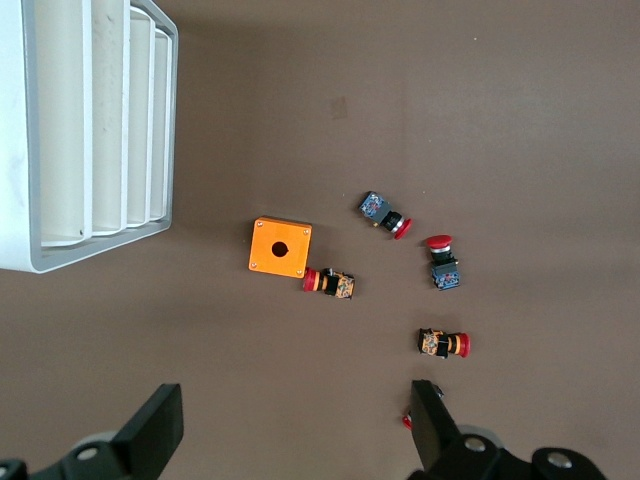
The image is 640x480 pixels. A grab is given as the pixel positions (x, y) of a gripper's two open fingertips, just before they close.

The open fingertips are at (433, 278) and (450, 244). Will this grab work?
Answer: No

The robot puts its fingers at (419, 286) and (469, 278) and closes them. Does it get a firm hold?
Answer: Yes

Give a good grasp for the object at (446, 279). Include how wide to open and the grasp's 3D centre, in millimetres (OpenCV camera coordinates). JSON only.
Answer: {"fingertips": [[423, 264], [460, 258]], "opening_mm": 58, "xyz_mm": [182, 26, 594]}

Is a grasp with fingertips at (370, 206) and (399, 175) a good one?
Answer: No

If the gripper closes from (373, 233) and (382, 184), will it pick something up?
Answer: Yes

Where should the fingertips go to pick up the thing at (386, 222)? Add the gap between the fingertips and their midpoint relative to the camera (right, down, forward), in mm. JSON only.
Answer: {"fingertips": [[373, 229], [395, 199]], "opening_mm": 54, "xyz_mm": [92, -44, 581]}

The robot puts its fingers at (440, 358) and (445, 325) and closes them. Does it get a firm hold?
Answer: Yes

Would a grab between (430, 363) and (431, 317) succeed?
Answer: Yes

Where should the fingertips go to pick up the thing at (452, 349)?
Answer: [[438, 322], [438, 360]]

